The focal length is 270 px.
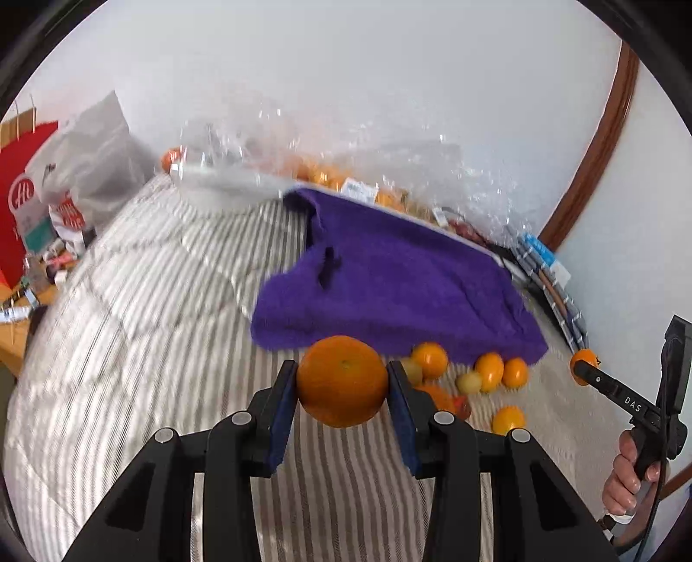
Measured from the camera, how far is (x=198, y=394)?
0.144 m

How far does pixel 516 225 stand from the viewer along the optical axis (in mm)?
560

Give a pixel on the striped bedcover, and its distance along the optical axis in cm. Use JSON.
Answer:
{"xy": [143, 346], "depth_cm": 14.7}

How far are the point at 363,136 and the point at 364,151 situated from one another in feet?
0.110

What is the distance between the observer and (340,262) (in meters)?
0.283

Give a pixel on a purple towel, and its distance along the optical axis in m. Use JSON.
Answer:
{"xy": [389, 285], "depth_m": 0.287}

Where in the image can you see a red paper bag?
(22, 203)

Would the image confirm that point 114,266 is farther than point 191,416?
Yes

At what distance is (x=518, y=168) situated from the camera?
1.626 feet

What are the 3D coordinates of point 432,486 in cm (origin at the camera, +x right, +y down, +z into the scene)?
(6.5, 13.3, 14.7)

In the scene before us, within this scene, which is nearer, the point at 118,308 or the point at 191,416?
the point at 191,416

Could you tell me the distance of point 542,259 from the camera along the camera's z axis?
42.4 cm

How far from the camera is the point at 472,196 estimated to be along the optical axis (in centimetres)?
48.9

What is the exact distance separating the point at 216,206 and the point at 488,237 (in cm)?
46.3

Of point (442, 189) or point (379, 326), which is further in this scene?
point (442, 189)

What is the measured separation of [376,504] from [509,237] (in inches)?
20.13

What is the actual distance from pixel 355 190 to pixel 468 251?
209 millimetres

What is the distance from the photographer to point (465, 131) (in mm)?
434

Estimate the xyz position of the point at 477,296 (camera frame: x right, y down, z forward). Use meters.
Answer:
(0.191, -0.004, 0.341)

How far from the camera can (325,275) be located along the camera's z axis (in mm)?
254
